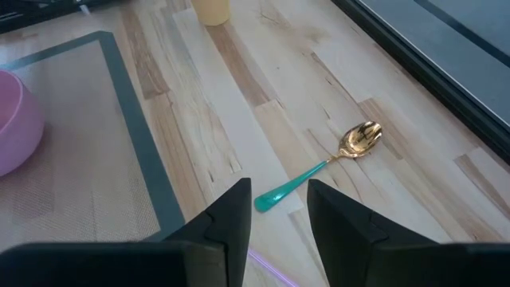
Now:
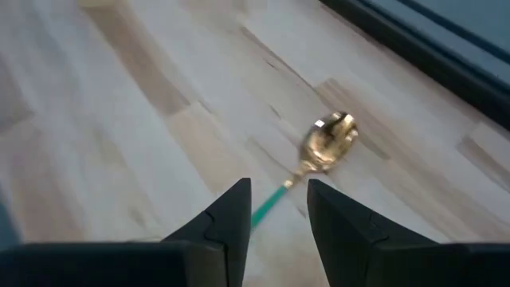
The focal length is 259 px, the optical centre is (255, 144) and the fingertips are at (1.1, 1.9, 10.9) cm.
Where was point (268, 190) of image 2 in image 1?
[315, 162]
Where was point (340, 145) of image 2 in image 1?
[369, 142]
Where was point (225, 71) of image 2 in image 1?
[296, 82]
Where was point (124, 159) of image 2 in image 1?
[223, 127]
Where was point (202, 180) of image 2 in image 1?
[272, 149]
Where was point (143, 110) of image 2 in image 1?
[239, 99]
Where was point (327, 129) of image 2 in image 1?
[361, 130]
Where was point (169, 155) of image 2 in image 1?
[253, 131]
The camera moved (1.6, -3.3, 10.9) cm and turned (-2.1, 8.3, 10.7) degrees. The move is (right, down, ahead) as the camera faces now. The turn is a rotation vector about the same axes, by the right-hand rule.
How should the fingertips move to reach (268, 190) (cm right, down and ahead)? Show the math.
In image 1: (315, 162)
Lens distortion: small
With the camera's turn undone = (315, 162) rotated by (2.1, -8.3, -10.7) degrees = (278, 144)
Shift in y = 144 - 190 = -46 px
Pixels from centre = 144 - 144 = 0 px
Depth = (focal length · move down - pixels from centre · move ahead) / shift = (259 · (-3.3) - 0 · 10.9) / (-46) = (-854.7 - 0) / (-46) = -854.7 / (-46) = 18.6 cm
Right of the camera = (x - centre x) · depth / focal length = (268 - 255) · 18.6 / 259 = 0.9 cm
Down from the camera = (y - centre y) · depth / focal length = (190 - 144) · 18.6 / 259 = 3.3 cm
From the fingertips = (right, down, depth) - fingertips = (0.9, 3.3, 18.6) - (1.1, 1.9, 10.9) = (-0.2, 1.4, 7.7) cm
If I closed now, would that point be between the fingertips? no
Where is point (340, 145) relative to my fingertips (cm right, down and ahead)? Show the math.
In image 1: (369, 142)
Lens distortion: small
With the camera's turn undone = (369, 142) rotated by (2.1, -8.3, -10.7) degrees = (324, 116)
Shift in y = 116 - 145 = -29 px
Pixels from centre = 116 - 144 = -28 px
Depth = (focal length · move down - pixels from centre · move ahead) / shift = (259 · (-3.3) - (-28) · 10.9) / (-29) = (-854.7 - (-305.2)) / (-29) = -549.5 / (-29) = 18.9 cm
Right of the camera = (x - centre x) · depth / focal length = (340 - 255) · 18.9 / 259 = 6.2 cm
Down from the camera = (y - centre y) · depth / focal length = (145 - 144) · 18.9 / 259 = 0.1 cm
From the fingertips = (right, down, depth) - fingertips = (6.2, 0.1, 18.9) - (1.1, 1.9, 10.9) = (5.1, -1.8, 8.0) cm
If I closed now, would that point be between the fingertips? no
